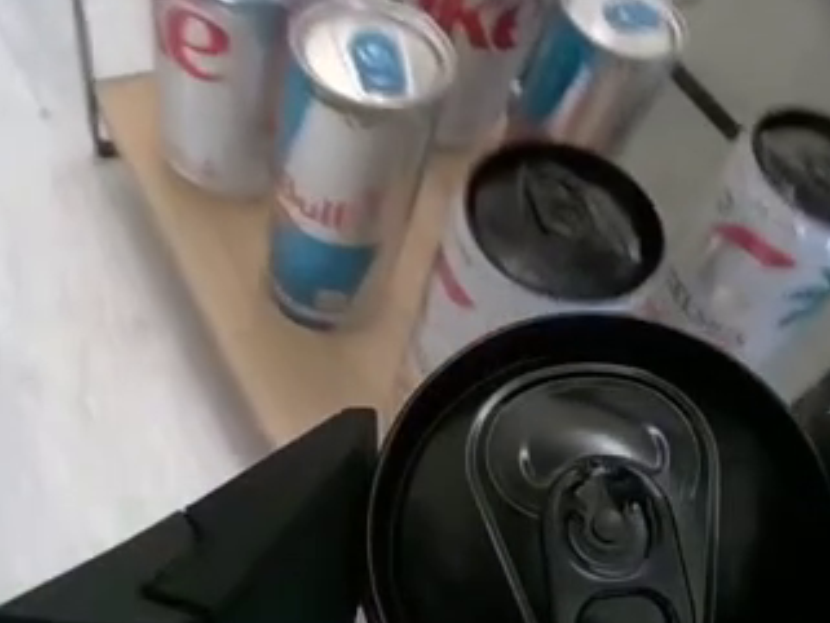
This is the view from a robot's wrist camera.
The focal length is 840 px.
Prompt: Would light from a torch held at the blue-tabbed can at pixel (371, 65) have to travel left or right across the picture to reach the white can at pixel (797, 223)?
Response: right

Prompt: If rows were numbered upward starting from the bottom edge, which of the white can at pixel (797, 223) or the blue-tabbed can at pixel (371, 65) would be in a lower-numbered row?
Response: the white can

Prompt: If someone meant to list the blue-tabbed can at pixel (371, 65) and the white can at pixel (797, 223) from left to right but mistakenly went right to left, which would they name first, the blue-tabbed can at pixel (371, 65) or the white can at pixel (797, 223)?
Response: the white can

